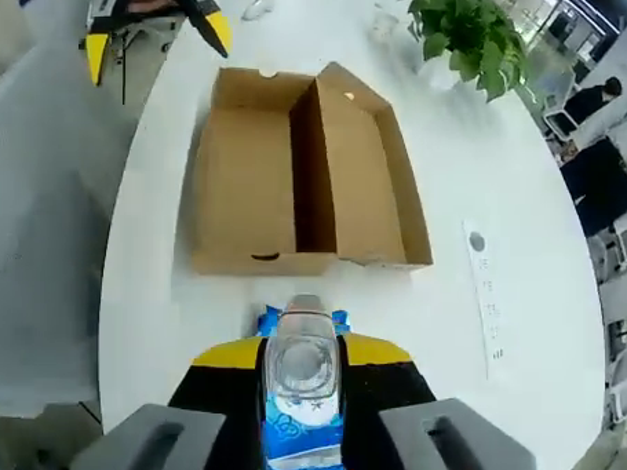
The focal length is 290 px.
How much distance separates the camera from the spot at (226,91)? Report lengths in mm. It's roughly 406 millimetres from the lens.
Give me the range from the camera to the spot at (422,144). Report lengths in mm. That's 540 millimetres.
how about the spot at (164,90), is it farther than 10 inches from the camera Yes.
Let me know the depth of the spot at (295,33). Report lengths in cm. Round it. Depth: 60 centimetres.
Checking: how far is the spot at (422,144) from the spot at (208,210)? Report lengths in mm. About 426 millimetres, straight-line.
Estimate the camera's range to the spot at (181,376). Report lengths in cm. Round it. It's roughly 29 centimetres from the lens.
